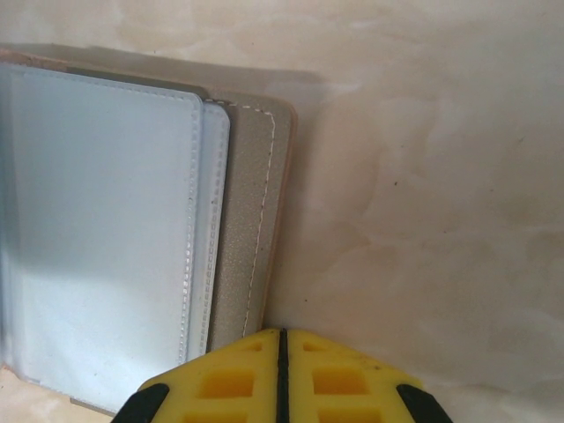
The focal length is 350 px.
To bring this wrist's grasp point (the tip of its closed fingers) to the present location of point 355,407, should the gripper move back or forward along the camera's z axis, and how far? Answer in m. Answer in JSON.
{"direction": "back", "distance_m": 0.036}

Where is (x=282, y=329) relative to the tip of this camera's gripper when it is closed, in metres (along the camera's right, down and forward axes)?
(-0.001, -0.006, -0.004)

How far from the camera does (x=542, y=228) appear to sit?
0.071m

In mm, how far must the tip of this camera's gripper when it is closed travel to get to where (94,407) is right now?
69

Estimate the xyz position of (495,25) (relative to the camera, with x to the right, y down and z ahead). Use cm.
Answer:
(4.1, -3.6, 6.5)

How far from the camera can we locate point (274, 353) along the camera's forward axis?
7.5 cm

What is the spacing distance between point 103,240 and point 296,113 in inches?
2.27

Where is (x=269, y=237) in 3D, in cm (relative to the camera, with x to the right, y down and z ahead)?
(-0.3, 0.5, 8.4)

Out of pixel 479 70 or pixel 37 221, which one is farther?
pixel 37 221

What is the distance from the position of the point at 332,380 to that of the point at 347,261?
0.086 ft

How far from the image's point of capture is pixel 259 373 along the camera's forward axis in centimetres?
6.8

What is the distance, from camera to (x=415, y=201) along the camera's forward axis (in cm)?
7.6

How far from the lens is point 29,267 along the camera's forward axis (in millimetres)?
95

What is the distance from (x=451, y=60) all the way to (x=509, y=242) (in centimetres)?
4.0

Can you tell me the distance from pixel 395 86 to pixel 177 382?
7.3 centimetres

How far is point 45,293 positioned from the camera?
9.6 centimetres

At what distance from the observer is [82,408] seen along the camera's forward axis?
0.385 feet

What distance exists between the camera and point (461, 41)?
0.067 m

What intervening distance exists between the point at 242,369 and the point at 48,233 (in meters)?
0.064

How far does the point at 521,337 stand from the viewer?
77 millimetres

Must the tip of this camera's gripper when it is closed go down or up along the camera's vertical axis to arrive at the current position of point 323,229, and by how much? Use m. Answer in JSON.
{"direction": "up", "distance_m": 0.032}

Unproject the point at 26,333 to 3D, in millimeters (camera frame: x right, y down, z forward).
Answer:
(-76, 35, 102)
